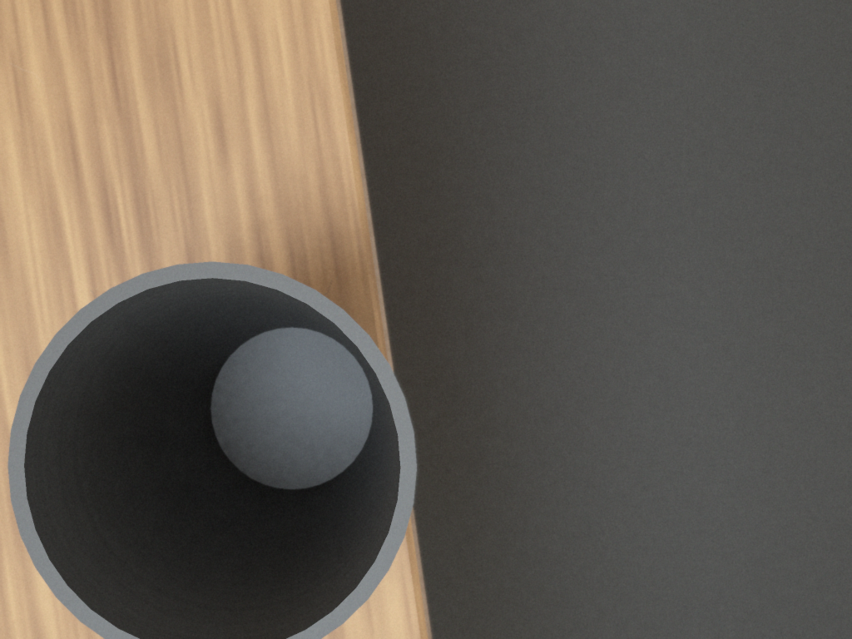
distance from camera to the cup at [212, 459]? Answer in a sentence.

The camera is separated from the cup at [212, 459] by 28.0 cm.

Camera distance of point [66, 254]? Answer in a sentence.

In camera coordinates, point [66, 254] has a depth of 29.5 cm.

Say the depth of point [89, 476]. Answer in a sentence.

Point [89, 476] lies at roughly 21.1 cm from the camera.

How far away does point [581, 346] sit from the point where this was shot? Answer in a sentence.

The depth of point [581, 346] is 100.1 cm.

